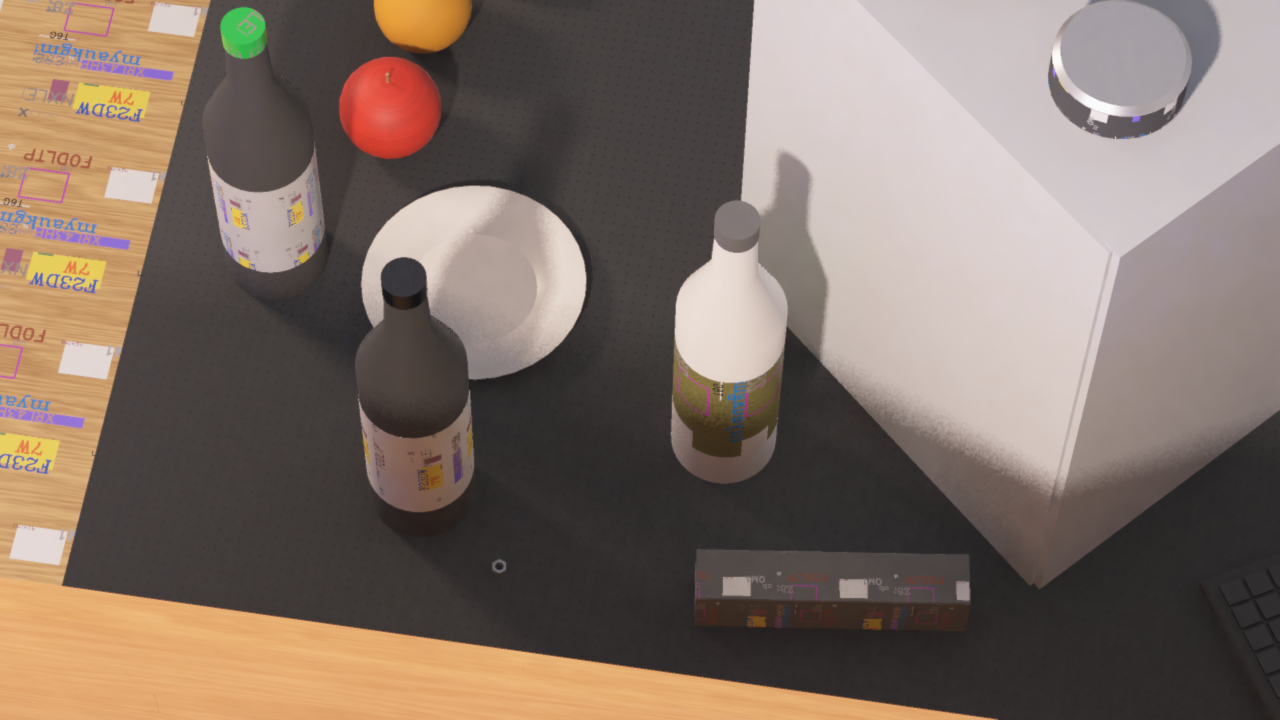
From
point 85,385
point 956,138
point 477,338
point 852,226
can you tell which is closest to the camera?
point 956,138

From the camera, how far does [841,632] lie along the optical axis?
2.583 m

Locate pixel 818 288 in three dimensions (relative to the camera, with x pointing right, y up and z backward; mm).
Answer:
(127, 51, -2612)

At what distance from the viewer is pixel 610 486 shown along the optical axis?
2638 millimetres

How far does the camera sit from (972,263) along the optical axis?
7.782 feet

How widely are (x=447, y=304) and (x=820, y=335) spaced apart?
0.278 metres

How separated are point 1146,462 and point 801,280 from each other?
0.281 metres

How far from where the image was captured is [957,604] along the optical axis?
2546 millimetres

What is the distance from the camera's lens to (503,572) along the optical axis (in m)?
2.600

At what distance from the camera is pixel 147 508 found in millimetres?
2625

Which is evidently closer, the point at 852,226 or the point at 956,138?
the point at 956,138

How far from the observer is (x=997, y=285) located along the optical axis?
7.741ft

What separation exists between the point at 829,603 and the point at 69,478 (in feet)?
3.511

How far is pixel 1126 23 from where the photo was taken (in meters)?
2.242

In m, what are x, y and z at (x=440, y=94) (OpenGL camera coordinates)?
(-0.152, 0.203, -2.801)

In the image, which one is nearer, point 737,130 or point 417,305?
point 417,305

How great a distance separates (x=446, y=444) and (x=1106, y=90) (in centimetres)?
55.2

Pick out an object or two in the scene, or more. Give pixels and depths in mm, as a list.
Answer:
- plate (486, 273): 2719 mm
